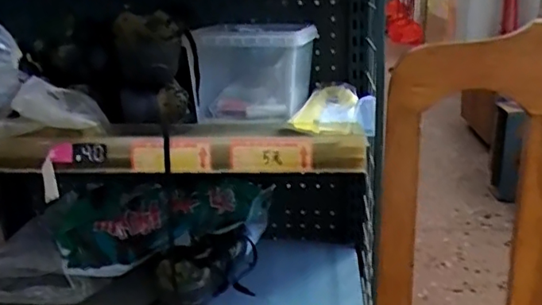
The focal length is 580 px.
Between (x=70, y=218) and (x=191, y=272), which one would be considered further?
(x=70, y=218)

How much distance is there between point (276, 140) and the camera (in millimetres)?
686

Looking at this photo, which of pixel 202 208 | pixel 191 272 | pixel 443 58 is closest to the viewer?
pixel 443 58

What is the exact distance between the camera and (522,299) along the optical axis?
43.7cm

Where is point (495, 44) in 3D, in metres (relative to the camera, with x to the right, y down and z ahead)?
(0.160, -0.077, 0.409)

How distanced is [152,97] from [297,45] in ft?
0.64

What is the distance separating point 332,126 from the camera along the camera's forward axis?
70.0cm

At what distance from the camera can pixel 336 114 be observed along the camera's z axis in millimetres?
773

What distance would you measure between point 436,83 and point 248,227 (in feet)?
1.97

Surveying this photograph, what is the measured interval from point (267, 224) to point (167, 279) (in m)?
0.28

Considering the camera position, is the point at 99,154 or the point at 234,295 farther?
the point at 234,295

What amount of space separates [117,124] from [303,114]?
23.5 cm

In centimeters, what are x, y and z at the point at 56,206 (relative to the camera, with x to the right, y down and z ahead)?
(-37.8, 9.6, 101.1)

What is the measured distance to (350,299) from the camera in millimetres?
826

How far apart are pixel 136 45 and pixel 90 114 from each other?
0.10m

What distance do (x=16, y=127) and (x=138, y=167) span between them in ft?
0.51

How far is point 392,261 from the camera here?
454mm

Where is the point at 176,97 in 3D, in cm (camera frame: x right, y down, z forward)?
(-11.7, -6.8, 71.0)

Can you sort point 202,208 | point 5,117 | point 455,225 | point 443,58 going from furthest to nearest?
point 455,225 → point 202,208 → point 5,117 → point 443,58

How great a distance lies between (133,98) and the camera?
71.4 centimetres

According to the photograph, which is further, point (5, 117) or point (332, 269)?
point (332, 269)

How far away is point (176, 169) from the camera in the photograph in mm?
681

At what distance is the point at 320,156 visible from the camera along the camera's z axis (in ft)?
2.21
